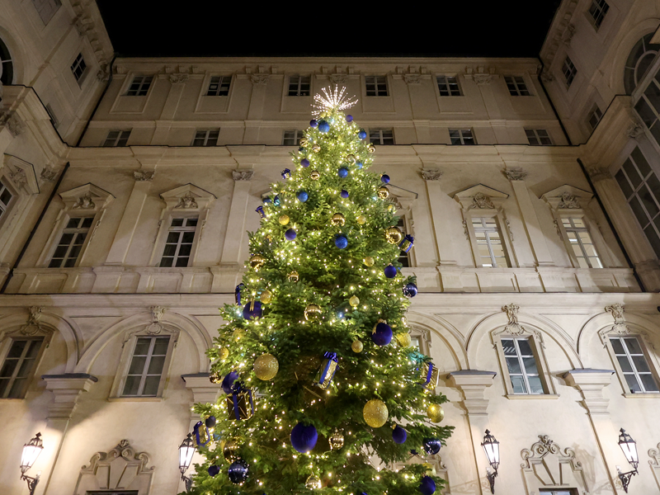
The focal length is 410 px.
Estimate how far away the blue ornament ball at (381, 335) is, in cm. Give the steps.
Edge pixels: (381, 321), (381, 346)
True span: about 25.0 cm
Span in pixels = 346 - 321 = 25 px
Depth = focal length * true span / span in pixels = 410 * 25.0 / 25 = 410.0 cm
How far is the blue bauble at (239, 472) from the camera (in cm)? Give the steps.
Edge pixels: (239, 458), (238, 484)
True span: about 22.6 cm
Span in pixels = sqrt((239 - 238)^2 + (484 - 458)^2) = 26 px
Depth = focal length * true span / span in pixels = 410 * 22.6 / 26 = 356.4 cm
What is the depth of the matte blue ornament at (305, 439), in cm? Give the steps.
Edge pixels: (302, 422), (302, 453)
True span: about 26.5 cm
Span in pixels = 453 - 422 = 31 px
Depth = focal length * true span / span in pixels = 410 * 26.5 / 31 = 350.5 cm
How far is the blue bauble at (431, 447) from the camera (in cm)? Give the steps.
Edge pixels: (422, 446), (441, 446)
True span: about 19.7 cm
Span in pixels = 441 - 422 = 19 px
Depth = focal length * true span / span in pixels = 410 * 19.7 / 19 = 425.1 cm
